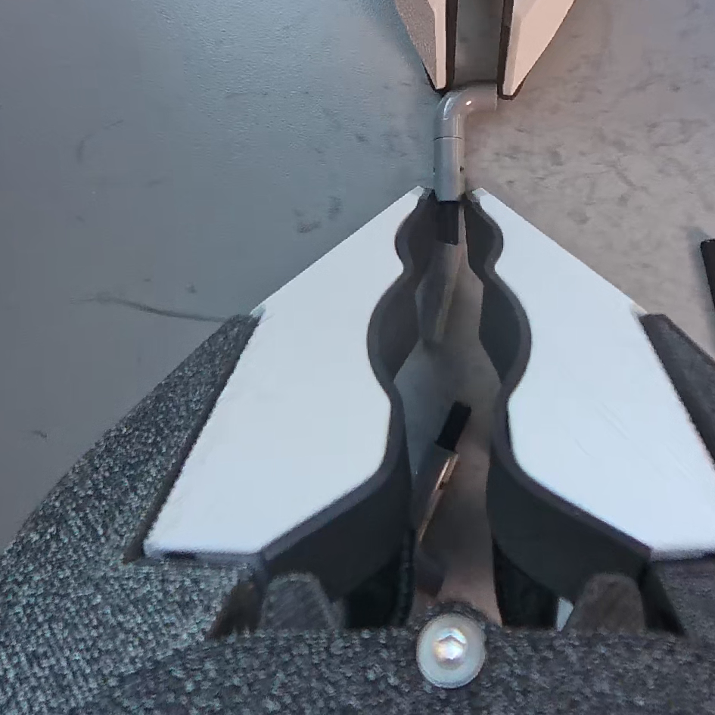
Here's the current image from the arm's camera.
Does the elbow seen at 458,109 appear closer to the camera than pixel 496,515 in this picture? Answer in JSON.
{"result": false}
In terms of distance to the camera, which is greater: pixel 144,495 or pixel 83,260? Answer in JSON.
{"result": "pixel 83,260"}
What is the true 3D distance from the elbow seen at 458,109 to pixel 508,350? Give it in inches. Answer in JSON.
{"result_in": 2.9}
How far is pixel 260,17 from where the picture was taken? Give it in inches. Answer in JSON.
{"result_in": 6.1}
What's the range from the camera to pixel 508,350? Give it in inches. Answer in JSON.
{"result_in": 4.1}
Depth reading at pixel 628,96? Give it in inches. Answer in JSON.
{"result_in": 5.5}
